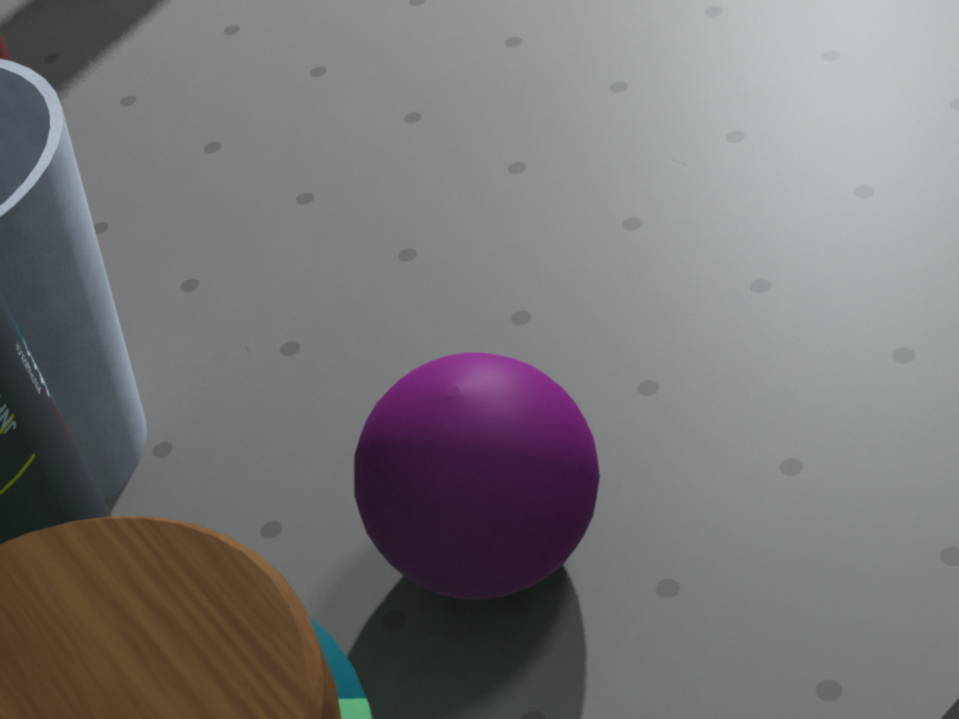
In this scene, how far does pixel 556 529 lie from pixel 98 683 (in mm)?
159

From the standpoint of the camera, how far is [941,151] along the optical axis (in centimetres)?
50.9

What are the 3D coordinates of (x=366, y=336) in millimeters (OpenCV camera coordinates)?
(-31, -7, 498)

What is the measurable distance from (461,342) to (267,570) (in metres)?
0.229

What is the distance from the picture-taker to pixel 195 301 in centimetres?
52.1

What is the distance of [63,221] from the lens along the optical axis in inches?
16.36

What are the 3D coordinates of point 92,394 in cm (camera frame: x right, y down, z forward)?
(-9.6, 0.9, 44.7)

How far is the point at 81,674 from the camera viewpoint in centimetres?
25.6

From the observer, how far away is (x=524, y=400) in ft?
1.298

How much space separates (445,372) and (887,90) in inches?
7.93

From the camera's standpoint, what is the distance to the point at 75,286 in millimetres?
427

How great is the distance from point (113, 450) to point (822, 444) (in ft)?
0.591

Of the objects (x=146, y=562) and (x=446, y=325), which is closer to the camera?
(x=146, y=562)

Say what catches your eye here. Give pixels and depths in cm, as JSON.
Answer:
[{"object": "ball", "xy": [476, 475], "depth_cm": 38.7}]

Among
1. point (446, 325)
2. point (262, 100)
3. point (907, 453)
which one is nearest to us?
point (907, 453)

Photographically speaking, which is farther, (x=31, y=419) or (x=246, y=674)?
(x=31, y=419)

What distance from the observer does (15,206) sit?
0.396m

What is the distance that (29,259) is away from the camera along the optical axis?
1.336 ft
